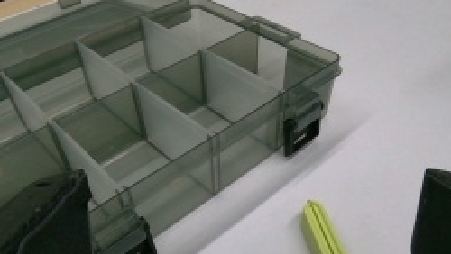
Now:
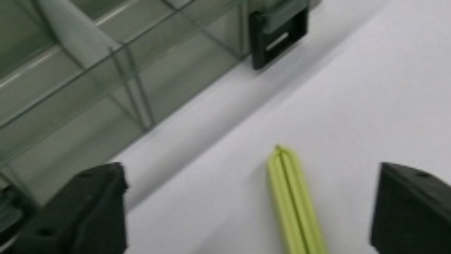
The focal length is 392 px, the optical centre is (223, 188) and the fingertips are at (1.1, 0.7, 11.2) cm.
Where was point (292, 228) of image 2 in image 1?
[325, 250]
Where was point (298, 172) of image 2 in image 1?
[325, 216]
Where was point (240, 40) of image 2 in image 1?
[276, 137]
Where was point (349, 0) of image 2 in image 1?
[344, 115]
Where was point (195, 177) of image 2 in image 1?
[250, 224]
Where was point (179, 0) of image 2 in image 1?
[229, 113]
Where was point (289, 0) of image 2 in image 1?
[309, 113]
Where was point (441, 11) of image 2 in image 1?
[406, 122]
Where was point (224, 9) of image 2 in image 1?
[270, 117]
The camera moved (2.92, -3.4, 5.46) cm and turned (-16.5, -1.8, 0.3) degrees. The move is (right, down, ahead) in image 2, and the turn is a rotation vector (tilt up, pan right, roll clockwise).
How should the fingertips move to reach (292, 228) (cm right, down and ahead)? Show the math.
In image 1: (325, 250)
Lens distortion: small
With the camera's turn undone = (325, 250) rotated by (16.5, 1.8, -0.3) degrees = (338, 136)
Parallax in y = 136 - 228 = -92 px
Pixels from centre = 136 - 188 = -52 px
Depth = (focal length · move down - pixels from centre · move ahead) / parallax = (392 · (-3.4) - (-52) · 5.46) / (-92) = (-1332.8 - (-283.92)) / (-92) = -1048.88 / (-92) = 11.4 cm
Right of the camera = (x - centre x) · depth / focal length = (292 - 223) · 11.4 / 392 = 2.0 cm
Down from the camera = (y - centre y) · depth / focal length = (228 - 188) · 11.4 / 392 = 1.2 cm
From the fingertips = (right, down, depth) - fingertips = (2.0, 1.2, 11.4) - (1.1, 0.7, 11.2) = (0.9, 0.5, 0.2) cm
Between the fingers? yes
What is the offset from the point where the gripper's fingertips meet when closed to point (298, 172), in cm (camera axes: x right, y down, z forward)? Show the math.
In image 1: (325, 216)
Lens distortion: small
With the camera's turn undone = (325, 216) rotated by (16.5, 1.8, -0.3) degrees = (341, 101)
Parallax in y = 101 - 172 = -71 px
Pixels from centre = 101 - 188 = -87 px
Depth = (focal length · move down - pixels from centre · move ahead) / parallax = (392 · (-3.4) - (-87) · 5.46) / (-71) = (-1332.8 - (-475.02)) / (-71) = -857.78 / (-71) = 12.1 cm
Right of the camera = (x - centre x) · depth / focal length = (298 - 223) · 12.1 / 392 = 2.3 cm
Down from the camera = (y - centre y) · depth / focal length = (172 - 188) · 12.1 / 392 = -0.5 cm
From the fingertips = (right, down, depth) - fingertips = (2.3, -0.5, 12.1) - (1.1, 0.7, 11.2) = (1.2, -1.2, 0.9) cm
Between the fingers? maybe
